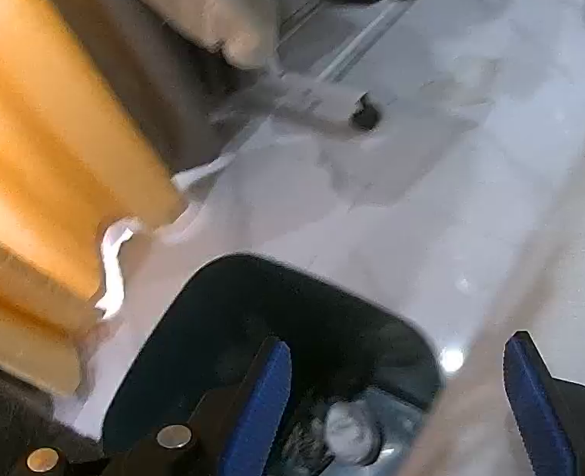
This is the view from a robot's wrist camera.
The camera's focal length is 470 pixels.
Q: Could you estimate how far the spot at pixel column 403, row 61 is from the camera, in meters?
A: The camera is 0.852 m from the spot at pixel column 403, row 61.
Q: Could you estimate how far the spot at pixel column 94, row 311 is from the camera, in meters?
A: The camera is 0.723 m from the spot at pixel column 94, row 311.
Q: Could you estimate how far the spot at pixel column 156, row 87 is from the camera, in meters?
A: The camera is 0.689 m from the spot at pixel column 156, row 87.
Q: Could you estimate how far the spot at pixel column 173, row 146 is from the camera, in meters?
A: The camera is 0.798 m from the spot at pixel column 173, row 146.
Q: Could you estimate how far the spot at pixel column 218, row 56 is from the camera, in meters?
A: The camera is 0.860 m from the spot at pixel column 218, row 56.
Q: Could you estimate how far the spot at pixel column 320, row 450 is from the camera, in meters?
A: The camera is 0.513 m from the spot at pixel column 320, row 450.
